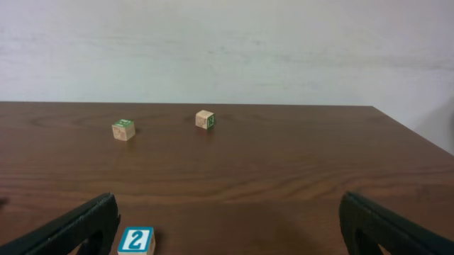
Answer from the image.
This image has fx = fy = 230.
Which direction, left or right, aligns the end effector with the block @ (x=123, y=127)?
left

Does the TCP fall short of the block @ (x=123, y=127) after 20 cm along its heading?
yes

